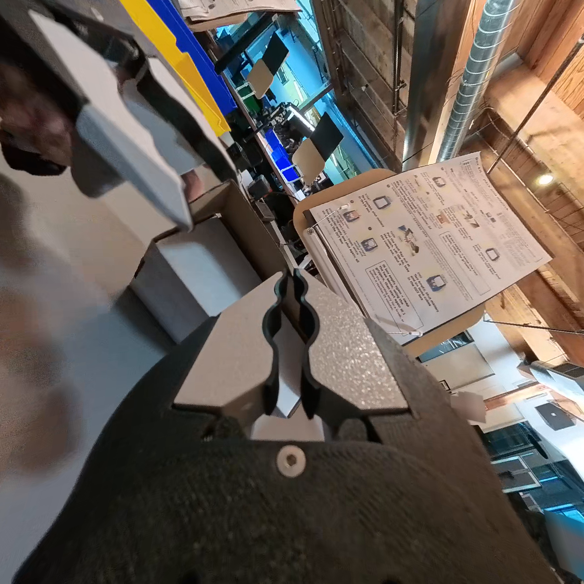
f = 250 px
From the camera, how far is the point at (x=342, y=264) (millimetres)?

About 421 millimetres.

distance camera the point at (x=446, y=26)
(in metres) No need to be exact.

Close to 2.34 metres.

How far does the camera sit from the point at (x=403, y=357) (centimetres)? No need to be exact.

Estimated at 8 centimetres.

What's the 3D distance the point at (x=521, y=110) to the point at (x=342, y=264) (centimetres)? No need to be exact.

381 centimetres or so.

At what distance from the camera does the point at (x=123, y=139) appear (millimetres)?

It's about 115 millimetres away.

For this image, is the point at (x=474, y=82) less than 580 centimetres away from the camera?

Yes.

